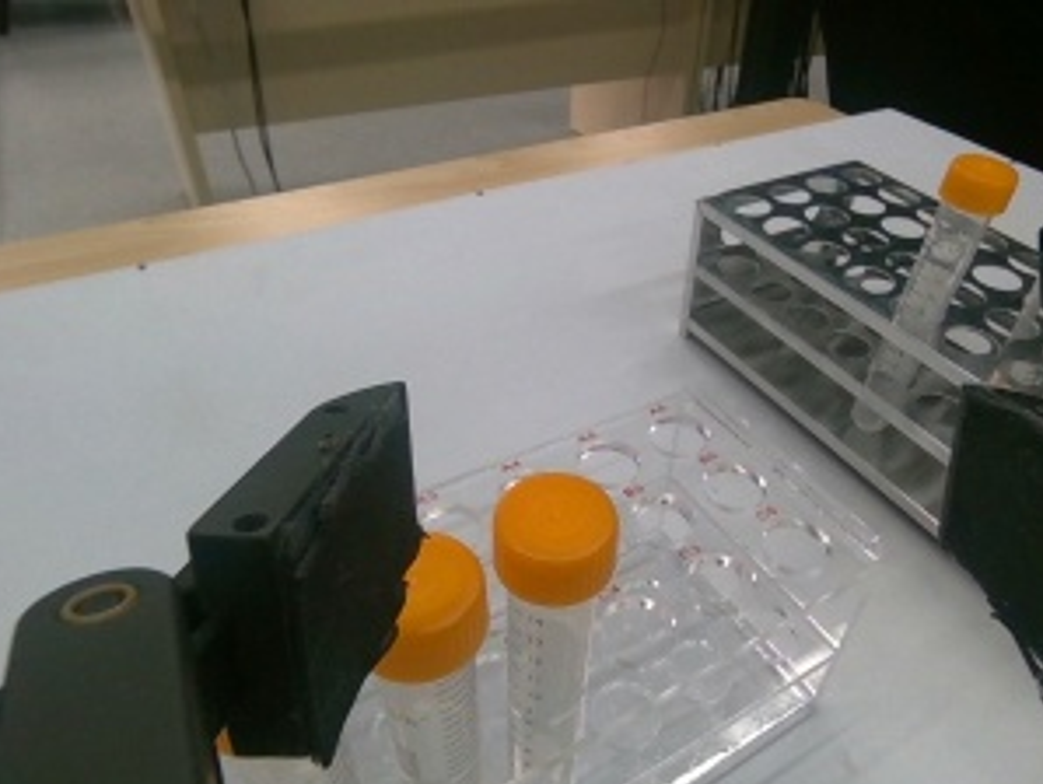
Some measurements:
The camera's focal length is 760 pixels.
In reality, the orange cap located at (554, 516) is 2.0 centimeters wide.
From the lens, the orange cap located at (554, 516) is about 12.5 centimeters away.
